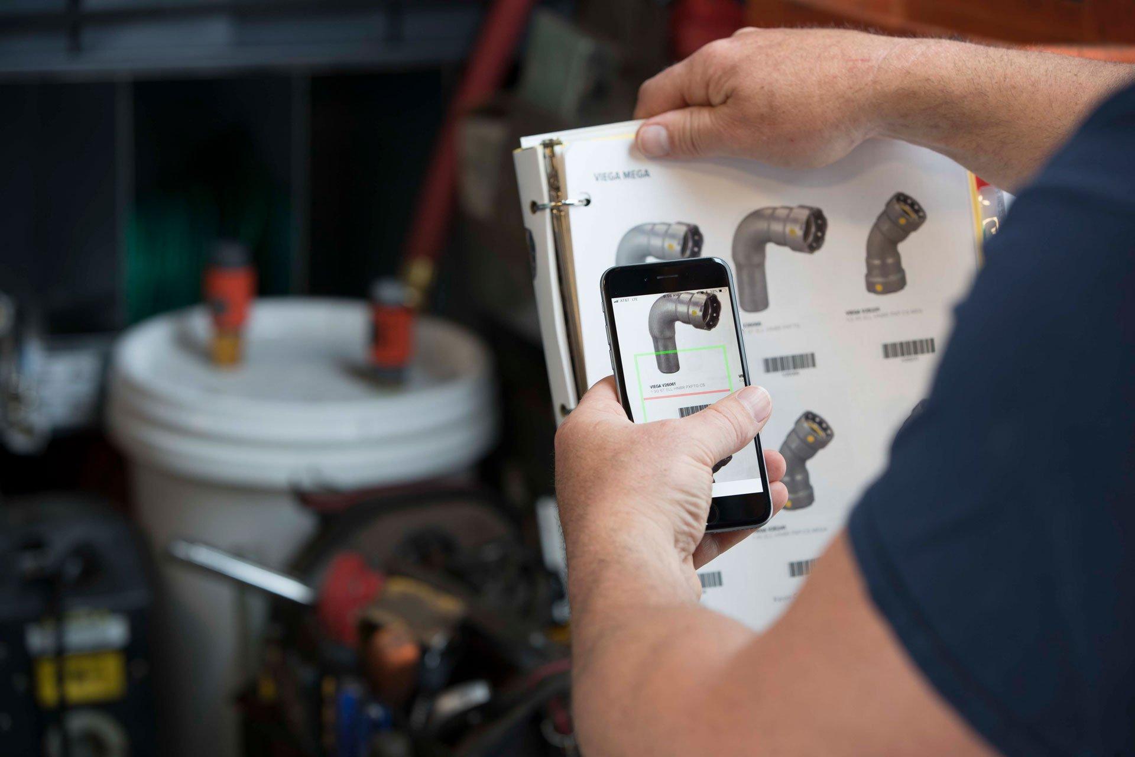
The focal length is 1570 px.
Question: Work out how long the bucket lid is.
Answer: 30cm.

